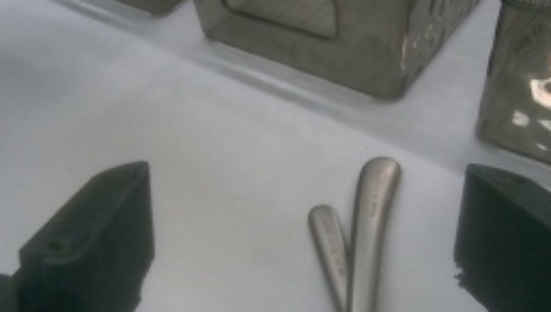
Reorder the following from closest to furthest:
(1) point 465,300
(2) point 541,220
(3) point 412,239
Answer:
(2) point 541,220
(1) point 465,300
(3) point 412,239

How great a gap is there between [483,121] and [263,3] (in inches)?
5.40

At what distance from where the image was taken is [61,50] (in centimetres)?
34.6

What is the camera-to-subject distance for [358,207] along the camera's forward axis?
0.212m

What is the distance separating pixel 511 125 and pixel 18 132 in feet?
0.914

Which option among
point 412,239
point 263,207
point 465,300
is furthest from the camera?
point 263,207

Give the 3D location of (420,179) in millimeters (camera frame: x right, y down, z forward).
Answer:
(68, 11, 223)

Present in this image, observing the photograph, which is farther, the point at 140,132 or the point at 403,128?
the point at 140,132

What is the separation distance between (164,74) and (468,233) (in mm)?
250

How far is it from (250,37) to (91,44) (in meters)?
0.133

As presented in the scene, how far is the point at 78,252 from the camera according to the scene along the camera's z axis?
0.217 feet

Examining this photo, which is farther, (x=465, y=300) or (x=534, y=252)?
(x=465, y=300)

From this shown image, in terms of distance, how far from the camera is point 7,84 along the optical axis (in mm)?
326

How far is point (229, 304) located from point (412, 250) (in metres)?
0.080

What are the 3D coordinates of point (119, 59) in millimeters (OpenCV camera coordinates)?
(-111, -69, 328)

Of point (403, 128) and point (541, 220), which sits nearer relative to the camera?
point (541, 220)

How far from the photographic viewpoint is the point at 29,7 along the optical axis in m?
0.402

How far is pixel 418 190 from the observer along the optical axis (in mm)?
218

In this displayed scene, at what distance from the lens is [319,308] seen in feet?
0.614

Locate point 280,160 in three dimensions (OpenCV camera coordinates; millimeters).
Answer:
(3, 2, 243)

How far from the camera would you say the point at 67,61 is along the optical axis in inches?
13.17

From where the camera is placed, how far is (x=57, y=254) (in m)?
0.065
